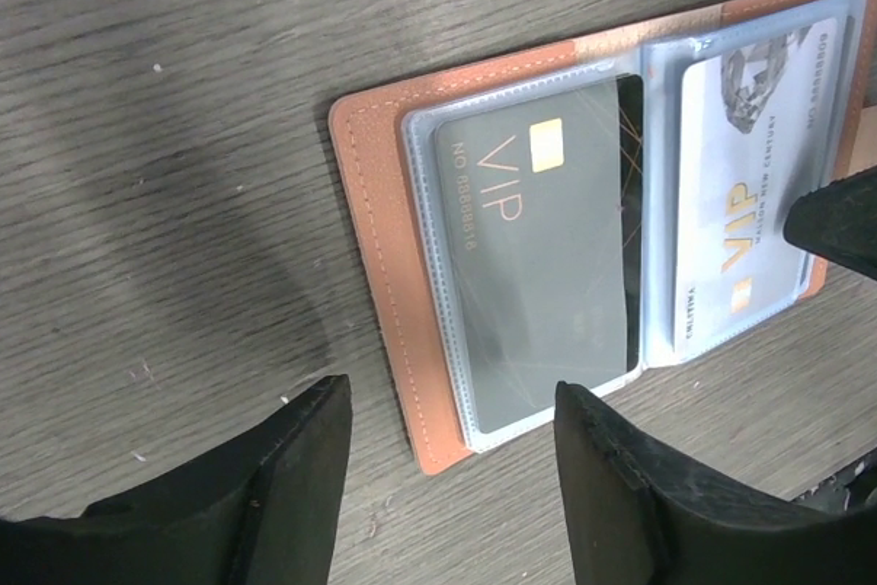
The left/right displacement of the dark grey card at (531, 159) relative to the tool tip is 0.019 meters right.
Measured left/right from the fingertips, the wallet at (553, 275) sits 0.027 meters right.
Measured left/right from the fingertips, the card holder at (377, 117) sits 0.014 meters left.
